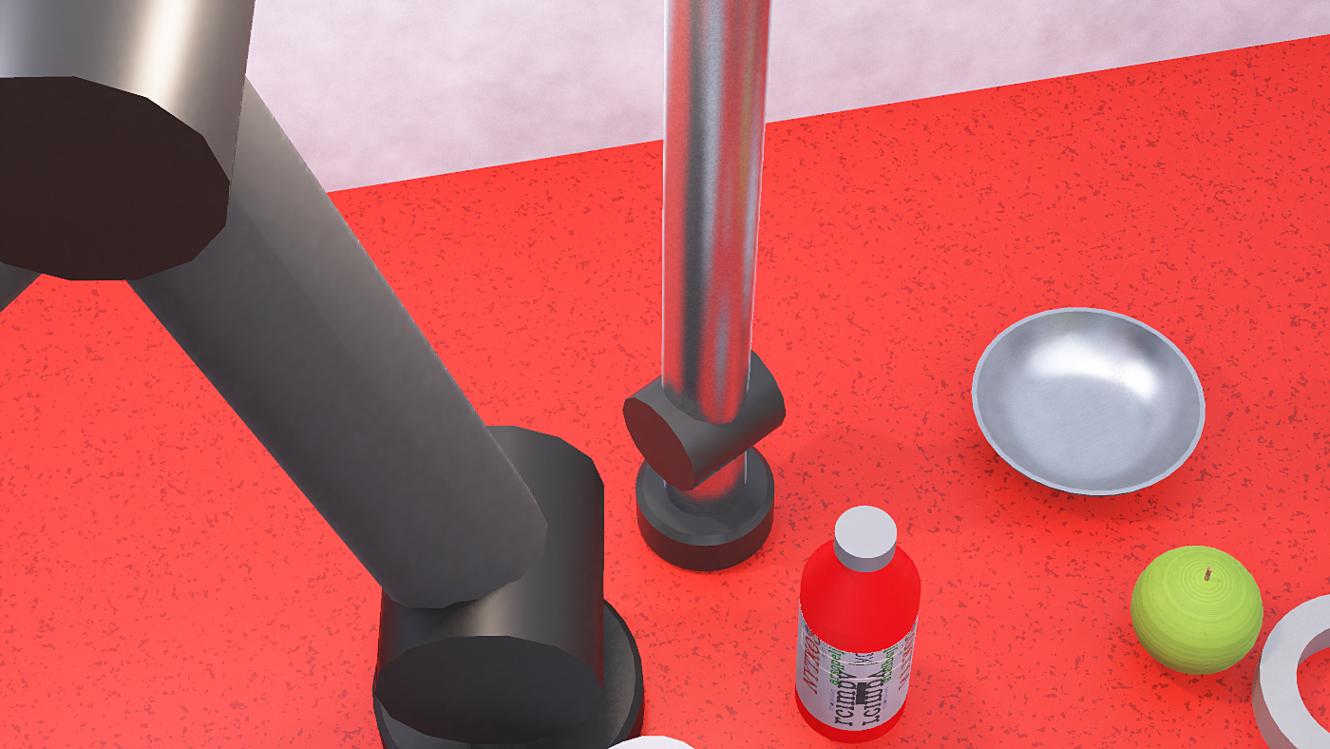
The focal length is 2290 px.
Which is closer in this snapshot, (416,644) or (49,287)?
(416,644)

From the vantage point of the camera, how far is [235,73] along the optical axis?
2.684 ft

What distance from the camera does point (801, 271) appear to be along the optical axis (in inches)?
55.51

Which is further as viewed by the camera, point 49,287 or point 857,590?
point 49,287

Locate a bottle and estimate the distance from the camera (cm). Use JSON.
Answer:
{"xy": [856, 629], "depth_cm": 112.5}

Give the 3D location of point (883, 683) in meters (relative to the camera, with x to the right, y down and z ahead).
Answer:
(0.112, 0.158, 1.171)

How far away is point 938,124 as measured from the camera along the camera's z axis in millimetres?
1480

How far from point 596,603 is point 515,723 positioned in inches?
2.91

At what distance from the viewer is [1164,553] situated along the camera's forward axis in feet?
4.034

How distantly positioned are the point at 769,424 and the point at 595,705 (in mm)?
194

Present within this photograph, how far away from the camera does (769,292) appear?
4.596 ft

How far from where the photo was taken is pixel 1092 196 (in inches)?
56.75

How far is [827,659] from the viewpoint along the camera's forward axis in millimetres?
1154

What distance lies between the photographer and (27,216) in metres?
0.810

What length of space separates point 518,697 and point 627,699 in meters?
0.111

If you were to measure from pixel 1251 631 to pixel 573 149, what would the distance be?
0.533 m

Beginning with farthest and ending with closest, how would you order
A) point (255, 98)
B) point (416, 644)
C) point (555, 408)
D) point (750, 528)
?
point (555, 408)
point (750, 528)
point (416, 644)
point (255, 98)

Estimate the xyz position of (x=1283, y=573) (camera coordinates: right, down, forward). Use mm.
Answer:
(345, 111, 1275)
